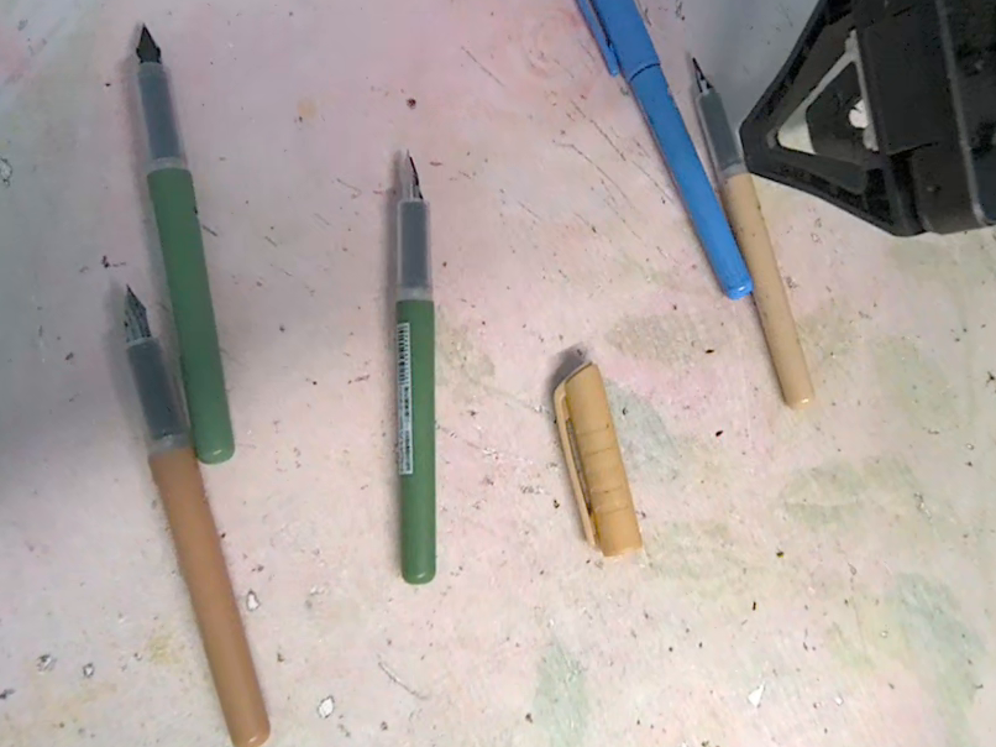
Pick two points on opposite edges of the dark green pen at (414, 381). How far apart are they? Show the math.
True size ≈ 12.1 cm
Endpoints: (413, 161), (416, 583)
Size in pixels = √((416 − 413)² + (583 − 161)²) = 422 px
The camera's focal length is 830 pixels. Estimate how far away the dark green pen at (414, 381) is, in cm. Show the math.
Distance = focal length × true size ÷ size in pixels = 830 × 12.1 ÷ 422 = 23.8 cm
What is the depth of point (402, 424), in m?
0.25
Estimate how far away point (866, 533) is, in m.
0.29
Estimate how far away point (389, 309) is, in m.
0.26
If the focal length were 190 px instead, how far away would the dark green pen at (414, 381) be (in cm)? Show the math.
Distance = focal length × true size ÷ size in pixels = 190 × 12.1 ÷ 422 = 5.4 cm
